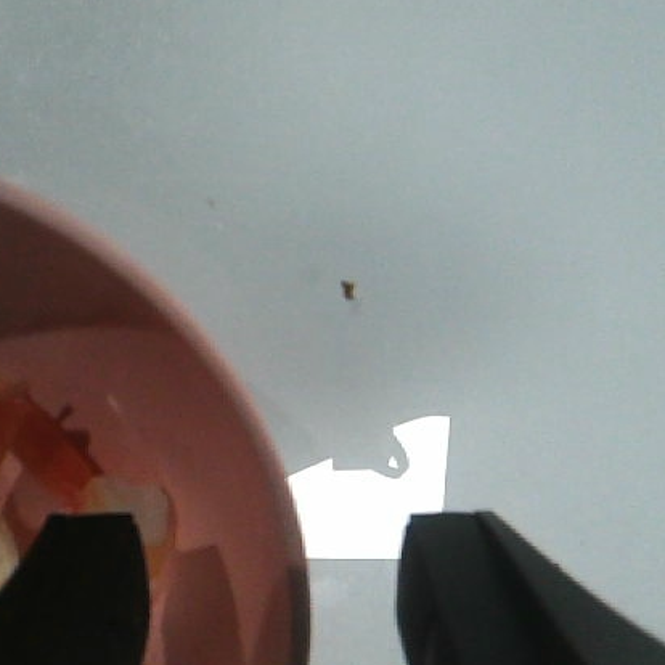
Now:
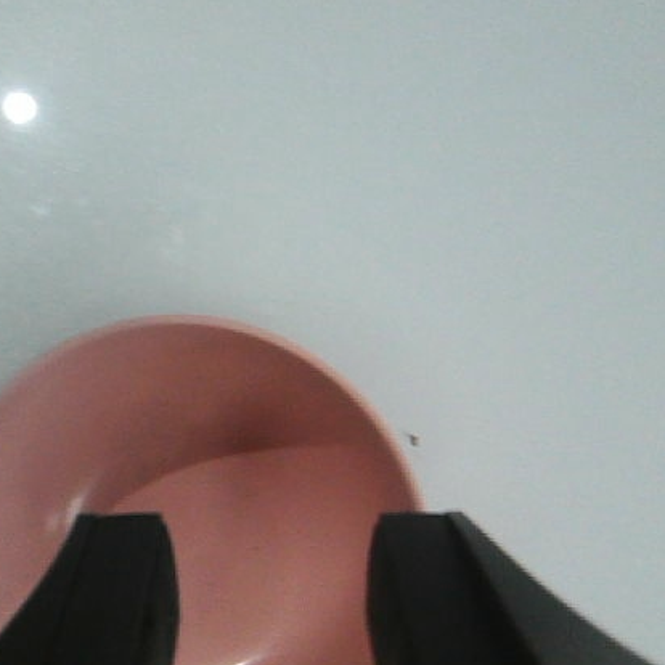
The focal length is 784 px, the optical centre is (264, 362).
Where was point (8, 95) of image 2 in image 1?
out of view
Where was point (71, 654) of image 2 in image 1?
on the gripper
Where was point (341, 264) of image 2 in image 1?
out of view
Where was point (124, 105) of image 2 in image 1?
out of view
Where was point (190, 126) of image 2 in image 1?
out of view
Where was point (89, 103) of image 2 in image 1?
out of view
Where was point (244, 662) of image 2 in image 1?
hidden
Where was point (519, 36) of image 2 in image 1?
out of view
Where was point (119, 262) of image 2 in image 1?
out of view
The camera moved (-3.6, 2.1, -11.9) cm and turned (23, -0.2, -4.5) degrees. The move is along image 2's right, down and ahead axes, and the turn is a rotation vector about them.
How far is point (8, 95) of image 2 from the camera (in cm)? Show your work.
Same point in image 1: out of view, so can't triangulate
Estimated depth ≈ 29.4 cm
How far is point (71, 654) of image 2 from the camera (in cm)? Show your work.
Same point in image 1: it moves with the camera, so can't triangulate
Estimated depth ≈ 8.0 cm
